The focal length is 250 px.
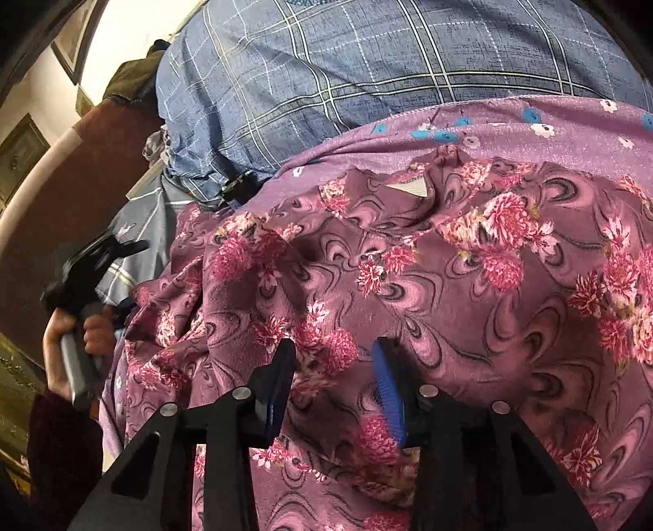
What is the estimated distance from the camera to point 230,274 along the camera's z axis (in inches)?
4.93

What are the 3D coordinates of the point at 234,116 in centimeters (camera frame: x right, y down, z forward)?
(-16.0, -26.9, 32.7)

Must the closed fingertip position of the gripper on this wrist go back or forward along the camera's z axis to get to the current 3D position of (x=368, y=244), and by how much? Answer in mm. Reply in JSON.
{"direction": "forward", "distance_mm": 24}

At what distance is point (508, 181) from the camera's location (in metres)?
0.119

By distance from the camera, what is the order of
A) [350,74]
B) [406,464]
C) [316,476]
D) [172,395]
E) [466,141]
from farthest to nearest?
[350,74] → [466,141] → [172,395] → [316,476] → [406,464]

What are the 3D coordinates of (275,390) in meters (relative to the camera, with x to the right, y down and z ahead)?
(-0.020, 0.039, 0.081)

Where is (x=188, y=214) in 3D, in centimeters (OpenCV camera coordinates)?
(-24.5, -11.3, 37.1)

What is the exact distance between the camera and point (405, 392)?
7.4 centimetres

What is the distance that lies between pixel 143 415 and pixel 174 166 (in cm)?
51.2

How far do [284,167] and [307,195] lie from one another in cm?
17.3

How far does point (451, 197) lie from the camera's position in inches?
5.34

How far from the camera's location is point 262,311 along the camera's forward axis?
0.129m

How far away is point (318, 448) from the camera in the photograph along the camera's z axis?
8.7 cm

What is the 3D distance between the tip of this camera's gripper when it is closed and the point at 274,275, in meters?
0.053

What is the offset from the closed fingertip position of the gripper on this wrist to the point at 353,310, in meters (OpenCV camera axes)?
(0.010, -0.020, 0.002)

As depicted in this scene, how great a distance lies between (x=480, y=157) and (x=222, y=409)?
213 millimetres

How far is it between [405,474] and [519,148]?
0.218 m

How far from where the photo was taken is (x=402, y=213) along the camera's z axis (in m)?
0.146

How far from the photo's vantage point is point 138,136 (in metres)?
0.476

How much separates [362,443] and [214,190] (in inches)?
18.91

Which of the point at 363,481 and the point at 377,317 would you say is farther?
the point at 377,317

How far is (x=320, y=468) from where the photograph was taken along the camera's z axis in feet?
0.278

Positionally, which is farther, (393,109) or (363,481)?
(393,109)

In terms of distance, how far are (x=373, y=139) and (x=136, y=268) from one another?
41.1cm

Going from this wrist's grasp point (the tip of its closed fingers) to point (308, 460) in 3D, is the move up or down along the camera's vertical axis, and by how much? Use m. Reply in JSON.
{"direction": "down", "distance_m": 0.043}

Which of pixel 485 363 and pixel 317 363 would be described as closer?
pixel 485 363

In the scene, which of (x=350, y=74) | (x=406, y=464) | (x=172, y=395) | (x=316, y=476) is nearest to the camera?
(x=406, y=464)
